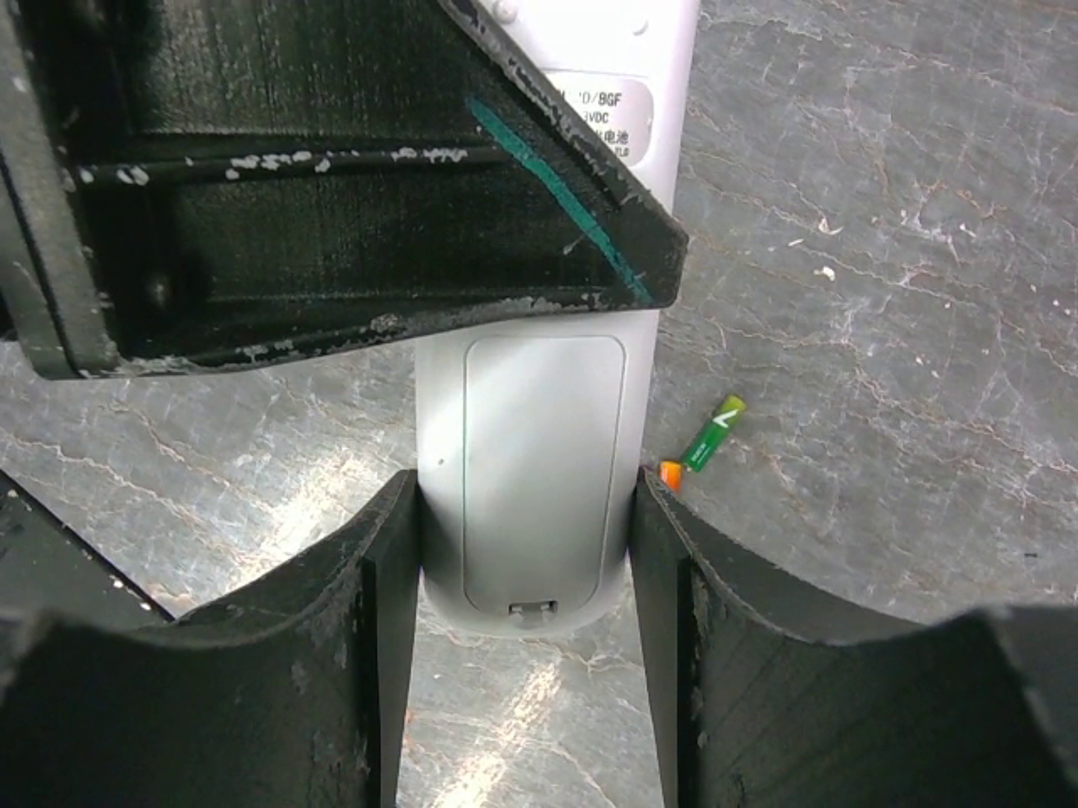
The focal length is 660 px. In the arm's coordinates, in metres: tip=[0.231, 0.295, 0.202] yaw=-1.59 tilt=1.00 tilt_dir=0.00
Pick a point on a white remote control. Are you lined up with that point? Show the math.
White remote control: pixel (529, 404)
Where the gripper would land if lowered vertically: (526, 485)
Error right in the image ~ 0.002 m
Error up in the image ~ 0.014 m
Image right, in the arm's axes = (cos(yaw), sin(yaw)) = (cos(-1.59), sin(-1.59)) = (-0.019, -1.000)
Image up, in the arm's axes = (-sin(yaw), cos(yaw)) = (1.000, -0.019)
Move = error right * image right + error up * image up = 0.002 * (-0.019, -1.000) + 0.014 * (1.000, -0.019) = (0.014, -0.002) m
Target = tip + move = (0.231, 0.295) + (0.014, -0.002) = (0.245, 0.293) m
Length of the move = sqrt(0.014**2 + (-0.002)**2) = 0.014 m
Lined up (within 0.02 m)? 0.014 < 0.02, so yes
